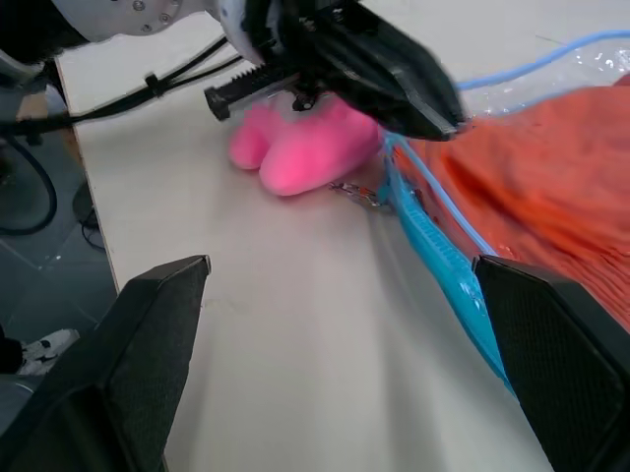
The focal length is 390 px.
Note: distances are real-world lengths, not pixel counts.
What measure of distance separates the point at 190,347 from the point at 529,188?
162mm

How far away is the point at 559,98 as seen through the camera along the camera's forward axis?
0.731 feet

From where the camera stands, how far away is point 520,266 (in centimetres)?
8.4

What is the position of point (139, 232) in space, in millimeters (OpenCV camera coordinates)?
(-99, -2, 225)

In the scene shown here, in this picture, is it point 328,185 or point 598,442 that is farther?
point 328,185

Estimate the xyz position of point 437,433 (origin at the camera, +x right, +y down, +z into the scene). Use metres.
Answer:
(0.049, 0.075, 0.147)

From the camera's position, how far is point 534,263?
0.167m

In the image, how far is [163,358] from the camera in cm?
7.2

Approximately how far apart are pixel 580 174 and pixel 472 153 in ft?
0.163

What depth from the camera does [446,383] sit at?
0.516 ft

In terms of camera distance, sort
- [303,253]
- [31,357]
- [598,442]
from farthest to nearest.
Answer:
[31,357] > [303,253] > [598,442]

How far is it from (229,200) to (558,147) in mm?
181

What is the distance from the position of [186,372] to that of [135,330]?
0.027 metres

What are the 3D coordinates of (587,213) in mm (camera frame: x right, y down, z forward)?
(120, -10, 167)

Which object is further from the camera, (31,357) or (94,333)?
(31,357)

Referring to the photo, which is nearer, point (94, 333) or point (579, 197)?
point (94, 333)

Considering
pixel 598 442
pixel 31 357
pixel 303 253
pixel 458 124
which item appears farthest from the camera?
pixel 31 357

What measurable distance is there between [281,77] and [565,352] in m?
0.149

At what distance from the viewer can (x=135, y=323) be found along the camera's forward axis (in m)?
0.064

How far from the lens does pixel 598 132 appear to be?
0.649 feet

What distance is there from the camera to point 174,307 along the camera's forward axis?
3.12 inches

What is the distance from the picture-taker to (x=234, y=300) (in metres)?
0.192

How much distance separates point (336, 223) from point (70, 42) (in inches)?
6.73
